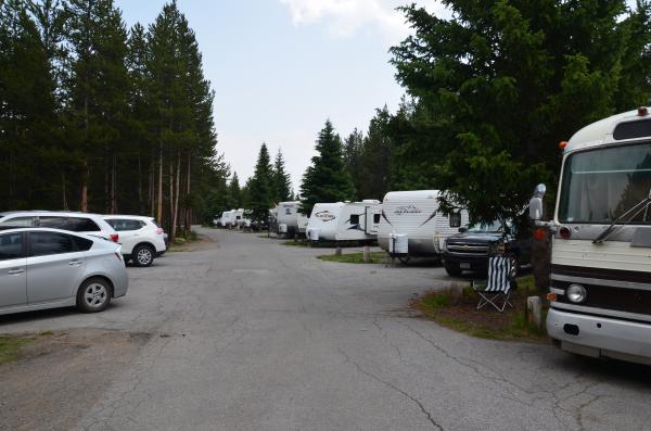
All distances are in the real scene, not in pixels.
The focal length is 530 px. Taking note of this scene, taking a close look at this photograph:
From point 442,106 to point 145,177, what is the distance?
116 ft

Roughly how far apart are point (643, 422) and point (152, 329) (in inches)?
267

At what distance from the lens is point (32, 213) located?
1375cm

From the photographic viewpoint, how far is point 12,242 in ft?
29.5

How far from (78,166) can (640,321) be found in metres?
25.0

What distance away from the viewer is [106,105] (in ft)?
89.7

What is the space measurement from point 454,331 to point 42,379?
19.3 ft

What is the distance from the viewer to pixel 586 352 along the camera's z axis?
5.91 m

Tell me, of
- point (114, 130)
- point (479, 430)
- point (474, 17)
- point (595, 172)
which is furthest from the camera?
point (114, 130)

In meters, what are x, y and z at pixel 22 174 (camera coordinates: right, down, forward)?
(-14.32, -1.95, 25.14)

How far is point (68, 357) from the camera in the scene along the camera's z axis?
680 centimetres

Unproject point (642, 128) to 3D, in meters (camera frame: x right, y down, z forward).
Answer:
(3.56, -0.97, 5.96)

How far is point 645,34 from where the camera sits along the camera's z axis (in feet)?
33.4

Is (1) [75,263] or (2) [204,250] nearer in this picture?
(1) [75,263]

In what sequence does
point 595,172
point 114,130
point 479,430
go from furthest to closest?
point 114,130
point 595,172
point 479,430

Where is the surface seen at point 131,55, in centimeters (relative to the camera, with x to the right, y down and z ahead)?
(-1257, -1035, 3453)

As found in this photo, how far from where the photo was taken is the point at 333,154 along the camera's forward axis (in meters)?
41.9

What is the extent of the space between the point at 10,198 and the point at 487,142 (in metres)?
24.2

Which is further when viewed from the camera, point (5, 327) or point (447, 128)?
point (447, 128)

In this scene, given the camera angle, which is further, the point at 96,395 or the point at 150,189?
the point at 150,189

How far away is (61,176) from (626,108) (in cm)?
2389

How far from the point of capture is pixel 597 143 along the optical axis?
6.34 meters

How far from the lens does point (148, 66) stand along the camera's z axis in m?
33.5
